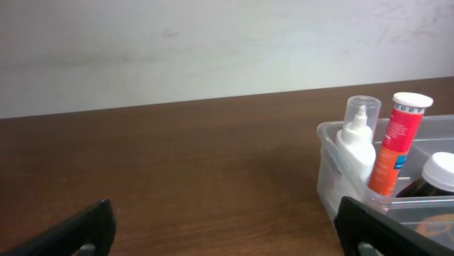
Robot self-check: advance 20 cm in gripper direction; still short of the dark bottle at (434,185)? (Y/N) Answer: N
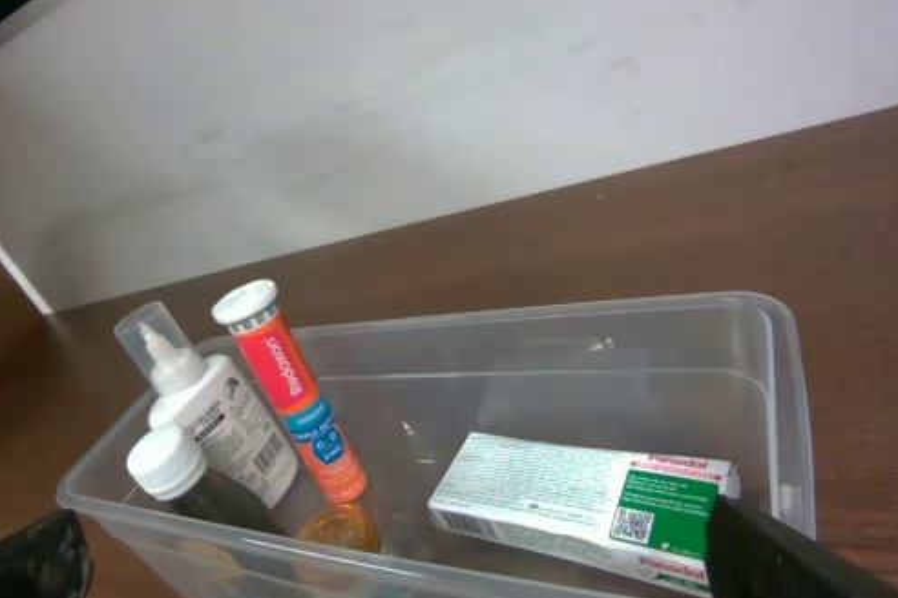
Robot self-check: advance 7 cm in gripper direction; still short of the container at (663,374)? (Y/N) Answer: Y
